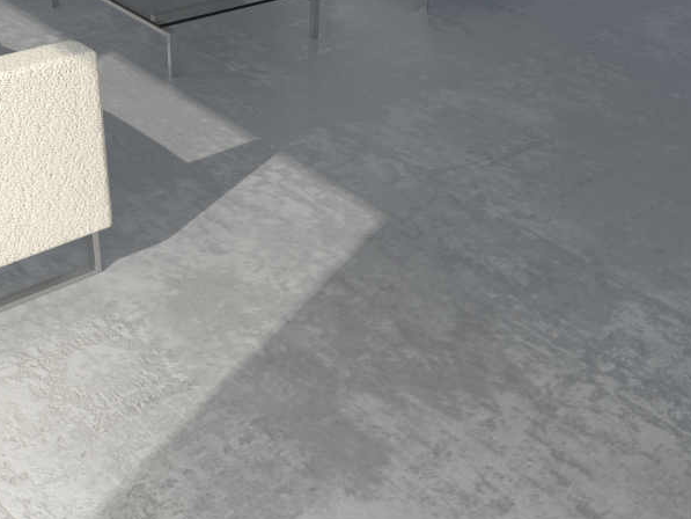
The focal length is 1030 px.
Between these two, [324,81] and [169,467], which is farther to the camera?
[324,81]

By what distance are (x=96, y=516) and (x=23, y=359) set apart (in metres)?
0.50

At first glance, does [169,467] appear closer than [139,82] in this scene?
Yes

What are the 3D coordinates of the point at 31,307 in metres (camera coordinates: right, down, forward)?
(-0.73, 0.11, 2.45)

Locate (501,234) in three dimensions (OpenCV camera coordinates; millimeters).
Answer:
(436, -69, 2847)

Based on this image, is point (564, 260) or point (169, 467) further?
point (564, 260)

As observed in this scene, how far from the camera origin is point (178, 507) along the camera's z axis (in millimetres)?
1958

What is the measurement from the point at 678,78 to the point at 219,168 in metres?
1.87

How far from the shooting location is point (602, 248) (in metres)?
2.82

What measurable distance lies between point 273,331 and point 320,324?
11 cm

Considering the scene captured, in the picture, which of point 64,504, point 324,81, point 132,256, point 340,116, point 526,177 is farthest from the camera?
point 324,81

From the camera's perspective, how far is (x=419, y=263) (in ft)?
8.86

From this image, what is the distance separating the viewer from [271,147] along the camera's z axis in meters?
3.18

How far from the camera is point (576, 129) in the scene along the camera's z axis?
3435 mm

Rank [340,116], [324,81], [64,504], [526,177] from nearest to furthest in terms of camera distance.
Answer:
[64,504] → [526,177] → [340,116] → [324,81]

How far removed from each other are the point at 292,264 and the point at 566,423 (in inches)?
33.1

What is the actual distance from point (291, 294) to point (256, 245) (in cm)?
24

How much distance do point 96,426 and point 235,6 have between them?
1917mm

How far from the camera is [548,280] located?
267cm

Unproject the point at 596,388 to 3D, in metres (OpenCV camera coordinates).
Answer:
(0.58, 0.30, 2.31)

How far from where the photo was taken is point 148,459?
6.76 feet

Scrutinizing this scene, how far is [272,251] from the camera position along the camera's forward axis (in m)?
2.70

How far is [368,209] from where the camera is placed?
9.57 feet
